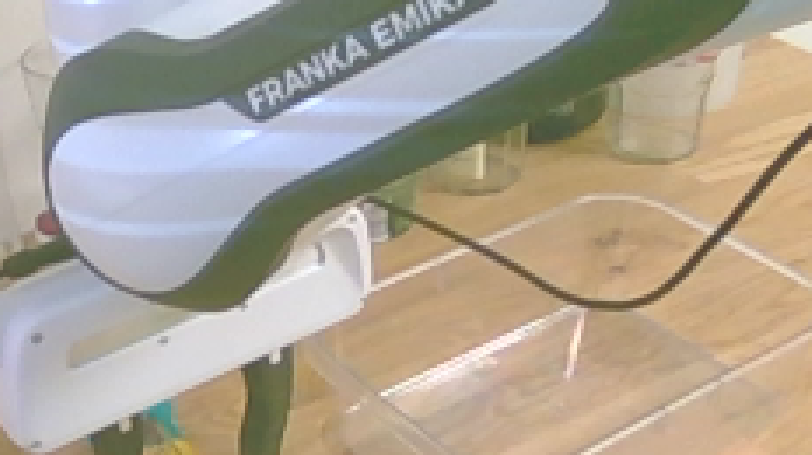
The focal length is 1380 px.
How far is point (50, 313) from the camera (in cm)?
59.6
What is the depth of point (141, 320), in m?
0.628
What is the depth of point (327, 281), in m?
0.676
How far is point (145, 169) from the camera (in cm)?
43.4
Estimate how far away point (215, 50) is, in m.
0.411
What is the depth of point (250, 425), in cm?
73.1
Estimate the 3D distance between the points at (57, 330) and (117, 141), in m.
0.178
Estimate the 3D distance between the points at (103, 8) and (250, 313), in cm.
18.1
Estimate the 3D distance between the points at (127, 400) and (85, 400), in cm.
2.3
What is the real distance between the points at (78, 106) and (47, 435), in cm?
21.7
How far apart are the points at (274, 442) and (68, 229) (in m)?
0.278
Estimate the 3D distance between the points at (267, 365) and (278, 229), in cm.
26.6
